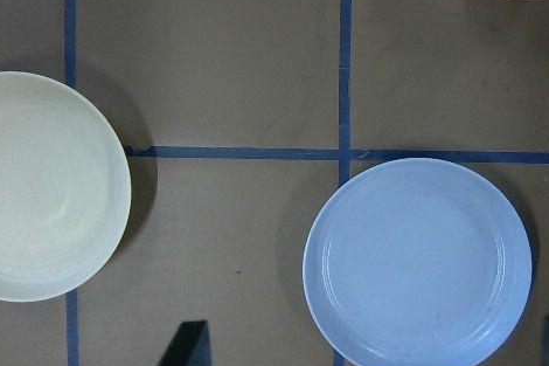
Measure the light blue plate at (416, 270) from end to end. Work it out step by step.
Real span ~ 20.4 cm
Opposite edges: (336, 351), (498, 189)
Apparent span = sqrt((498 - 336)**2 + (351 - 189)**2) = 229 px
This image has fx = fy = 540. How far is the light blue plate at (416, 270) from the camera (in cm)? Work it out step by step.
Distance = focal length * real span / apparent span = 540 * 20.4 / 229 = 48.1 cm
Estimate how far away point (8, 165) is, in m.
0.486
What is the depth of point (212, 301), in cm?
50.5
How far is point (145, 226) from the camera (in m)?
0.498
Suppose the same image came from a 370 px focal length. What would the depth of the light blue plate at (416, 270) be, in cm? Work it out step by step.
Distance = focal length * real span / apparent span = 370 * 20.4 / 229 = 33.0 cm
